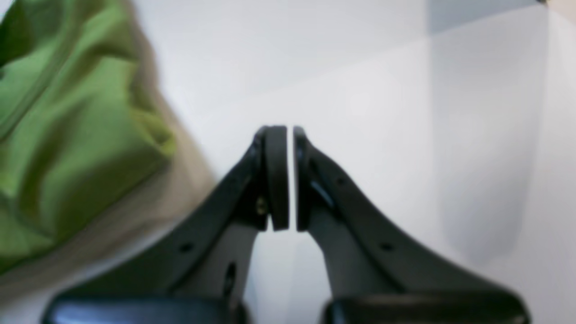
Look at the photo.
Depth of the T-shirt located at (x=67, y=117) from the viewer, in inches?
5.8
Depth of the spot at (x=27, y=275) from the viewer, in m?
0.153
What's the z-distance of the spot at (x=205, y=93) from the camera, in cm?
19.2
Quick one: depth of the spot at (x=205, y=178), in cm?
17.4
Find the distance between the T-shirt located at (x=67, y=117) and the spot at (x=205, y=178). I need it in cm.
8.9
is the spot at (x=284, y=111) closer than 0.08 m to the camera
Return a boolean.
False
